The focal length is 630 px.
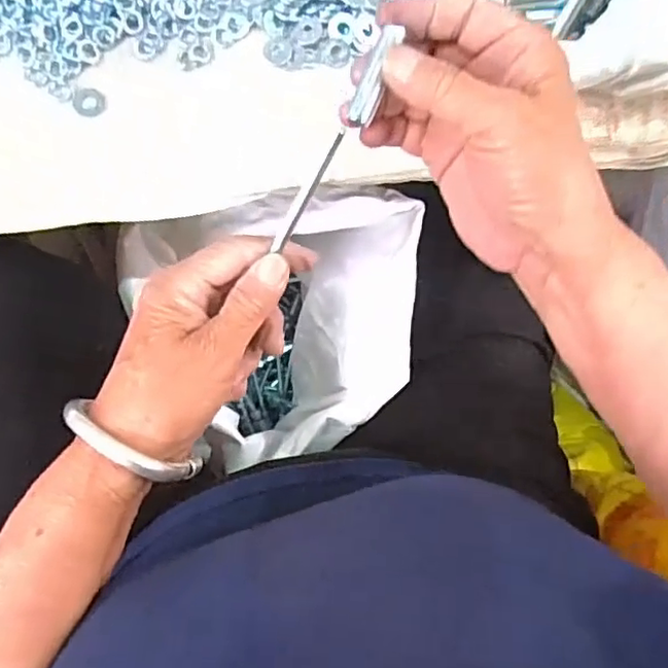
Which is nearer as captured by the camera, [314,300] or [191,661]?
[191,661]

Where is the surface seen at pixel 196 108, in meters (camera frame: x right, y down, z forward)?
(-0.086, -0.139, 0.399)

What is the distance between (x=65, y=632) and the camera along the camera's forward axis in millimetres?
270

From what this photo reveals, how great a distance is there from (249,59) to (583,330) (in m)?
0.263

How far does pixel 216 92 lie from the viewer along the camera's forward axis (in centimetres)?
40.0

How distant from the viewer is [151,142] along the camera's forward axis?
1.305 ft

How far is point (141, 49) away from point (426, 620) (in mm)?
360

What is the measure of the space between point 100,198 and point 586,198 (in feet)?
0.931

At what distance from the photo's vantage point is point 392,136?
325mm

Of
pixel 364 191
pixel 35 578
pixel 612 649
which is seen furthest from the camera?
pixel 364 191

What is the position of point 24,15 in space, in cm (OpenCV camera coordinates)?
(-18.5, -18.9, 38.6)

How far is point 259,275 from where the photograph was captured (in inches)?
12.44

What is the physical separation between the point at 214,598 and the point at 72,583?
64mm

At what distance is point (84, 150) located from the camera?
39.3 cm

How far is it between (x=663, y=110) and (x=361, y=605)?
1.221ft

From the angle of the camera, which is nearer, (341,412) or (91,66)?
(91,66)

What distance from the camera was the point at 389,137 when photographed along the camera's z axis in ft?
1.059

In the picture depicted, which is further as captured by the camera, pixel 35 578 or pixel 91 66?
pixel 91 66

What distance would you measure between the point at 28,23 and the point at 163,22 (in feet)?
0.258

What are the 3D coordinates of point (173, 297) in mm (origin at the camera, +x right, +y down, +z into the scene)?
(-77, -17, 302)

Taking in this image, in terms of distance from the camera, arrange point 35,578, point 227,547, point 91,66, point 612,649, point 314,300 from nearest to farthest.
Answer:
point 612,649
point 35,578
point 227,547
point 91,66
point 314,300

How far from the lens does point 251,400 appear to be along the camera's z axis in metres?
0.769

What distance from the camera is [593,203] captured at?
0.272 m
